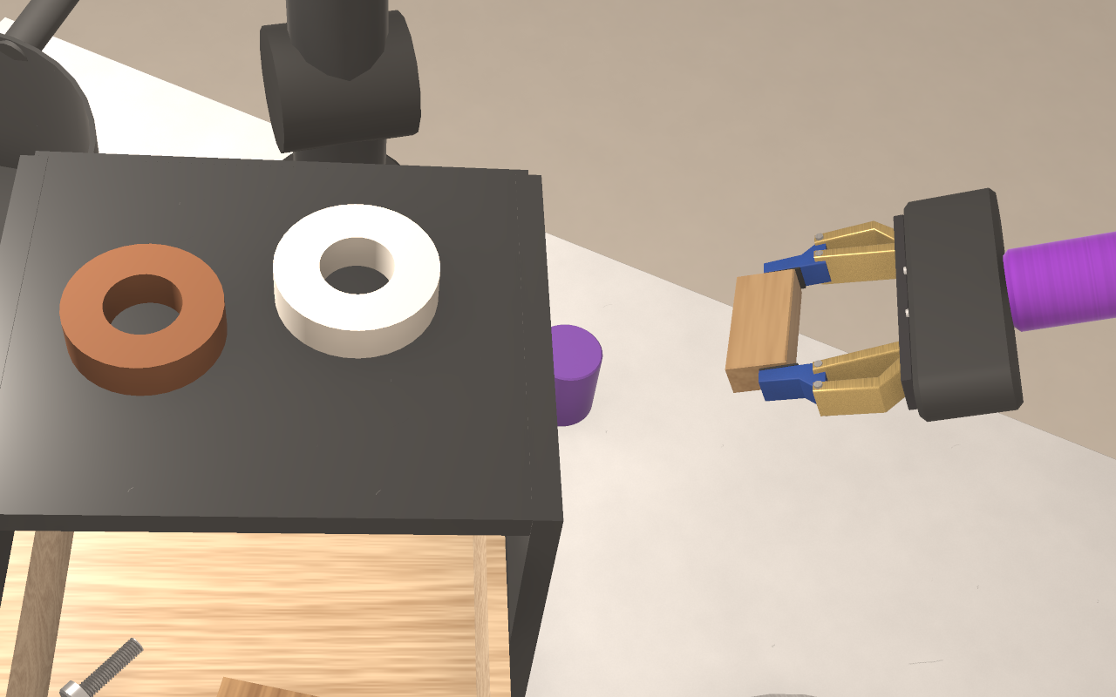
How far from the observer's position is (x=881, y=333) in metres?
1.883

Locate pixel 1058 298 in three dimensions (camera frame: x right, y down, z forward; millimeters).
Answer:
(255, -26, 774)

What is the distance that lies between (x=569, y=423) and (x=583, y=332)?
0.057 meters

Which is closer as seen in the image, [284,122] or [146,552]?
[146,552]

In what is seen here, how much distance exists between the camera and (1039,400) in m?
1.846

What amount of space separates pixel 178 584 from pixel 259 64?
147.3 centimetres

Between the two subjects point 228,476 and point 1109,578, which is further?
point 1109,578

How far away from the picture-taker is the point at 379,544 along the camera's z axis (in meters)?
0.704

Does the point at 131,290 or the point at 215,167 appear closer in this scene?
the point at 131,290

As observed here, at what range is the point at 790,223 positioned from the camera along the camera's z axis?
1980 millimetres

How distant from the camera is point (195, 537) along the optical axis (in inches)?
27.39

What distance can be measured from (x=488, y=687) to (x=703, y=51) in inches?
66.17

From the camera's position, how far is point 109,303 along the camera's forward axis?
63.1cm

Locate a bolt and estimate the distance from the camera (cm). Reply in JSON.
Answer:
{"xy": [104, 672], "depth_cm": 64.0}

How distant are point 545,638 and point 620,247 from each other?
45.05 inches

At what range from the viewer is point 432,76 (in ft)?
6.805

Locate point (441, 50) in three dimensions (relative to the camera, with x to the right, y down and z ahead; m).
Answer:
(-0.162, -0.415, 2.108)

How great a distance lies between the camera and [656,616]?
0.831 meters
